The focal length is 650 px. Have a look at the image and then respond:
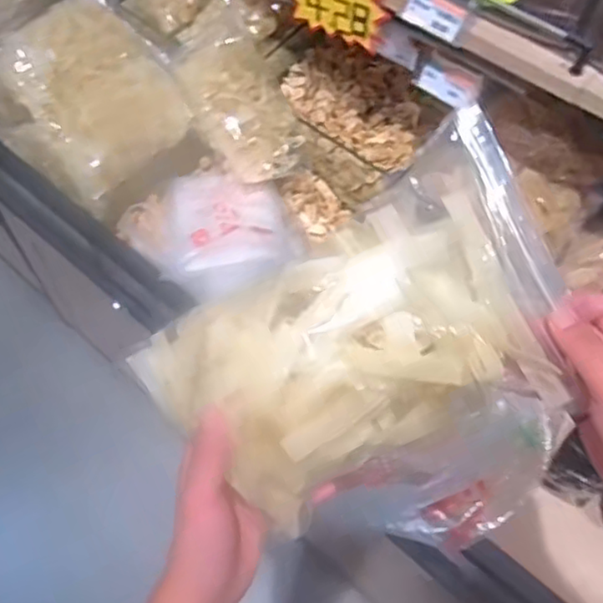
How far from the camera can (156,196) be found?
3.693 ft

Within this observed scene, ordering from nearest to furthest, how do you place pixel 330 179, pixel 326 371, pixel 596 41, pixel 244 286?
pixel 326 371 → pixel 596 41 → pixel 244 286 → pixel 330 179

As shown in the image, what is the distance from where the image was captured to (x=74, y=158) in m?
1.009

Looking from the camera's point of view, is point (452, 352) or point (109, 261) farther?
point (109, 261)

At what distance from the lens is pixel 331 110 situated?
1.250m

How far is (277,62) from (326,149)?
0.238m

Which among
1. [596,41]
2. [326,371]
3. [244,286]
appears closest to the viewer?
[326,371]

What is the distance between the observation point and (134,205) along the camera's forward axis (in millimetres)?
1113

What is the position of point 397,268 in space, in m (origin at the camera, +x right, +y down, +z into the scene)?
(0.057, -0.019, 0.417)

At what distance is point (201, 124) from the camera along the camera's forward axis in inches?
43.09

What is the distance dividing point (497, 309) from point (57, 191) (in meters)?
0.847

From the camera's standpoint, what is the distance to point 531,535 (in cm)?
94.1

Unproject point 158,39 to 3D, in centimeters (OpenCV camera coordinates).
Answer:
(-27.7, -49.3, 124.8)

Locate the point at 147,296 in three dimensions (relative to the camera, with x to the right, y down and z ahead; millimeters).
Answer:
(-253, -6, 1039)

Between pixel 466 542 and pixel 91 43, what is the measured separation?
0.933 meters

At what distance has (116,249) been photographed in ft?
3.321

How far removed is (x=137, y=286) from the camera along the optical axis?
1048mm

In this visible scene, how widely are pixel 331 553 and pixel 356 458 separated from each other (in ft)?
3.452

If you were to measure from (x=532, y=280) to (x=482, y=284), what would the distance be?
3.1 cm

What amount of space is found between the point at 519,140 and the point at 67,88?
73.1cm

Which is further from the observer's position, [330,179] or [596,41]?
[330,179]

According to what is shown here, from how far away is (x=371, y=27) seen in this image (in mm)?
1002

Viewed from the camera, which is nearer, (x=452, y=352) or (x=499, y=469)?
(x=452, y=352)
